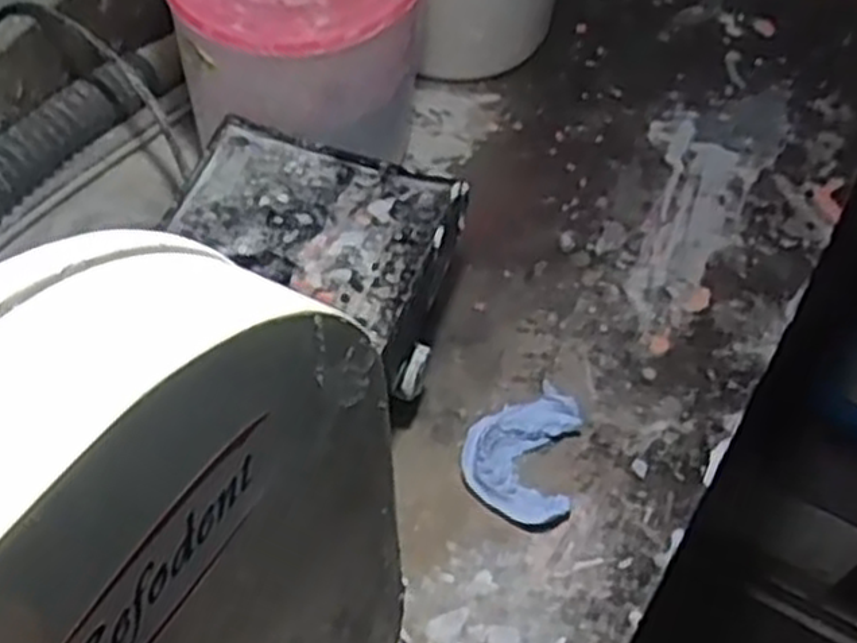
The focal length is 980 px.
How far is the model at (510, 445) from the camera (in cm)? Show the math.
Endpoints: (545, 385), (545, 530)
True span ≈ 8.5 cm
Span in the image = 530 - 385 = 145 px
Distance = focal length · true span / span in the image = 980 · 8.5 / 145 = 57.4 cm
